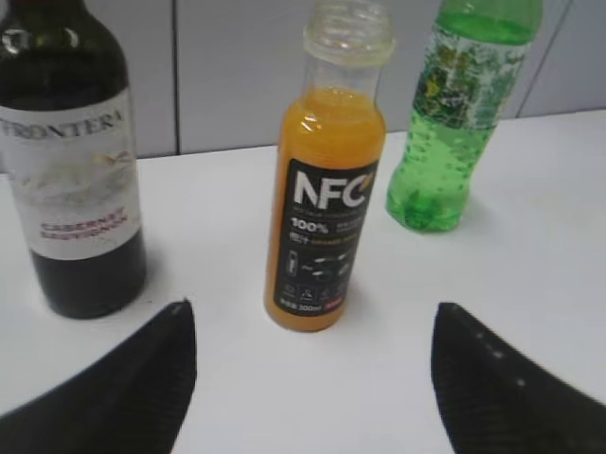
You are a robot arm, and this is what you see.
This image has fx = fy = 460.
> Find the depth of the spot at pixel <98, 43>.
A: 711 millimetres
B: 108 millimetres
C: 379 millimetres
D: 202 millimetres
D
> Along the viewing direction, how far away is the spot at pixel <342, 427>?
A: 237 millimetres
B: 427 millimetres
A
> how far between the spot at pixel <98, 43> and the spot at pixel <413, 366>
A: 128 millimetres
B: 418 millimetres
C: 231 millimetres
C
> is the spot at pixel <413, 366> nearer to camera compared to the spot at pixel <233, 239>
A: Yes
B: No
A
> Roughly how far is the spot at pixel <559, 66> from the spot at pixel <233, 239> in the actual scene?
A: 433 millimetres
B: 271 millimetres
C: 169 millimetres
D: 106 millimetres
A
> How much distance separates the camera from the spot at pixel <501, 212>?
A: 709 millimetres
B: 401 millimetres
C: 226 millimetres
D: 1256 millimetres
B
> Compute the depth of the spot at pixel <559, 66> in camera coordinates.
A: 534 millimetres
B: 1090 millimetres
A
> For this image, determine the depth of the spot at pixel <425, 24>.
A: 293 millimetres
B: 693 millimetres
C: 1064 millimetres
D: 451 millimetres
D
